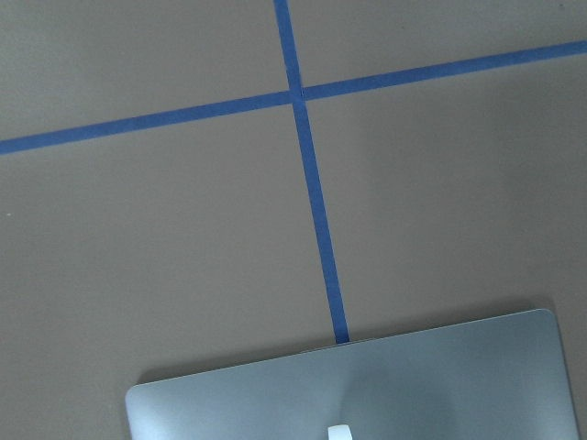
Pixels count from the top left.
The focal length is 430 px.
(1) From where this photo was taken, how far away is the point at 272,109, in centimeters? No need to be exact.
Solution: 31 centimeters
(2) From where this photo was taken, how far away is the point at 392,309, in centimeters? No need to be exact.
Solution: 31 centimeters
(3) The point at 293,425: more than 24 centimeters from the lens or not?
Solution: yes
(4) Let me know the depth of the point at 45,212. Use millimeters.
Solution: 308 millimeters
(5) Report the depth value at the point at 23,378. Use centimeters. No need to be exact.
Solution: 30 centimeters
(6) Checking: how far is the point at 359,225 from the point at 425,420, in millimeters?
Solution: 144 millimeters
